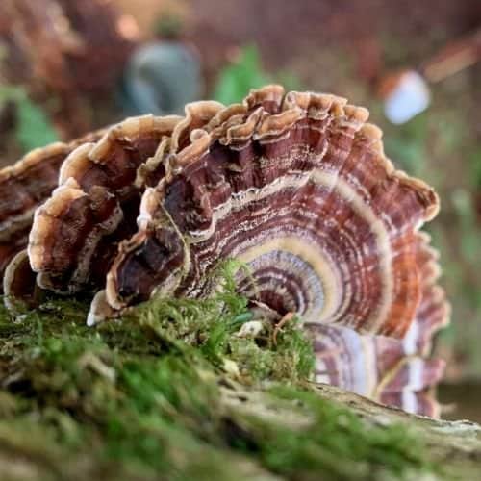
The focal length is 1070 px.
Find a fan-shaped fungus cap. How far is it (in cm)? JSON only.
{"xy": [286, 215], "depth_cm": 18.6}
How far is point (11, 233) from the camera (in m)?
0.195
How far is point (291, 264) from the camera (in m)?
0.189
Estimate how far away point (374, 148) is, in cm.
19.1
